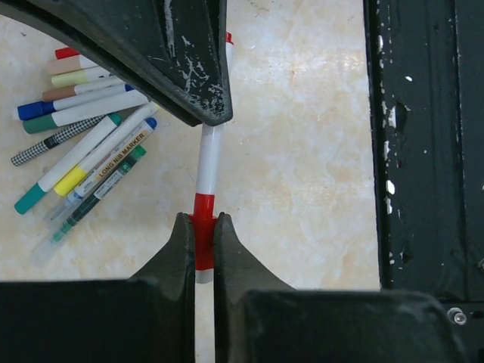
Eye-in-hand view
The yellow cap at pixel [76, 175] is on the left or the right of the end effector? Answer in a sentence. Answer: The side of the gripper that the yellow cap at pixel [76, 175] is on is the left.
How far are you from the teal cap at pixel [33, 196]? Measure from the fingertips. Answer in a sentence. Answer: Right now, the teal cap at pixel [33, 196] is 0.20 m from the gripper tips.
